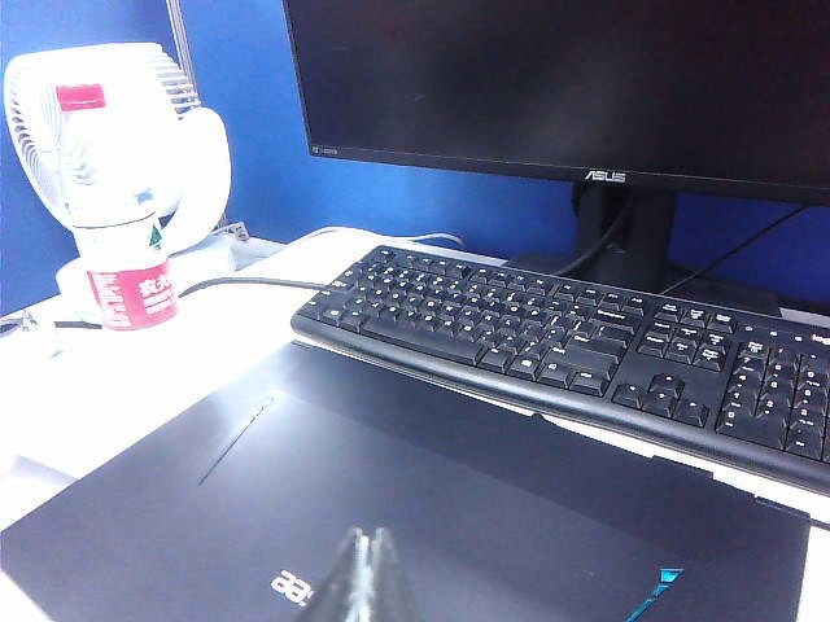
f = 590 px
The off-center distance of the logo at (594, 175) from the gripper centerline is 13.2 cm right.
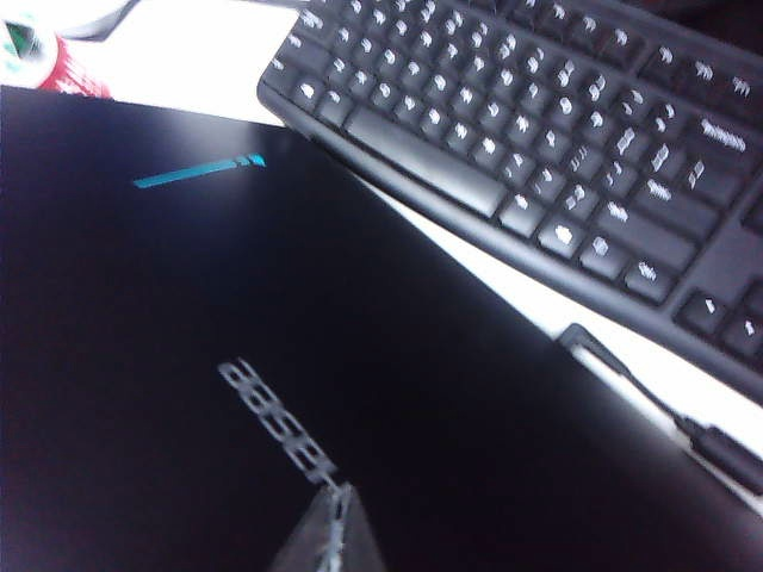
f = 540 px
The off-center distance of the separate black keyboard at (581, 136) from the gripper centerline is 10.6 cm right.
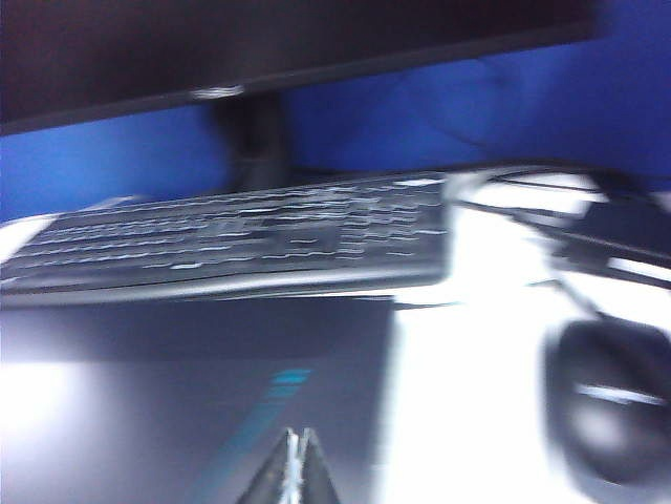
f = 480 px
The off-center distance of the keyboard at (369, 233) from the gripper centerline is 2.6 cm right.
